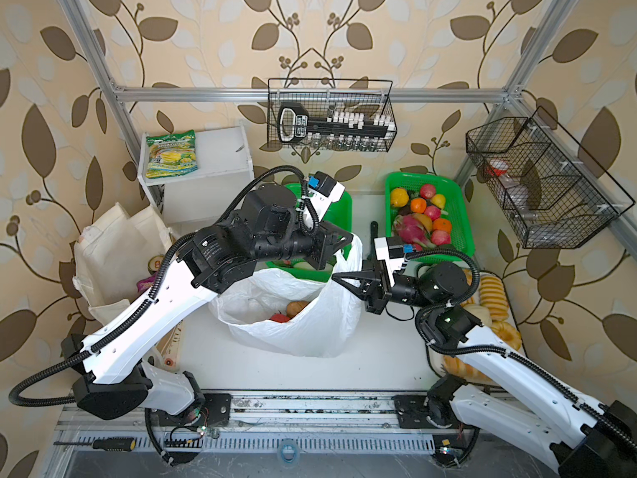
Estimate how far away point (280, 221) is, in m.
0.42
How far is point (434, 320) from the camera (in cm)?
55.4
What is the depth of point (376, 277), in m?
0.57
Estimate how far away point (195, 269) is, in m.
0.40
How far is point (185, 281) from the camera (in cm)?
39.4
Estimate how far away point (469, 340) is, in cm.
52.3
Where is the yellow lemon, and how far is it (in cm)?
(399, 197), 109.6 cm
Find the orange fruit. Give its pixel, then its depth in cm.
(418, 205), 110.6 cm
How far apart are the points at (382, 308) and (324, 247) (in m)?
0.20
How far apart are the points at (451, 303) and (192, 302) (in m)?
0.41
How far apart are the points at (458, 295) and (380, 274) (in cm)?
13.1
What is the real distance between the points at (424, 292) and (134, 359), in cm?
47.2
